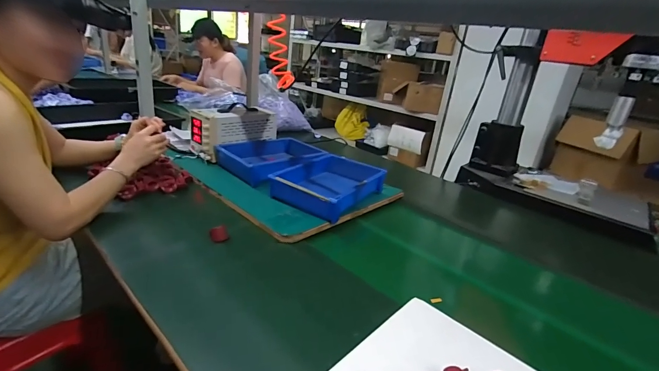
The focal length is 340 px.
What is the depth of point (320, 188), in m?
0.915
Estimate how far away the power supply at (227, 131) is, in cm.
116.1
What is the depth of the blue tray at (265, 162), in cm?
109.3
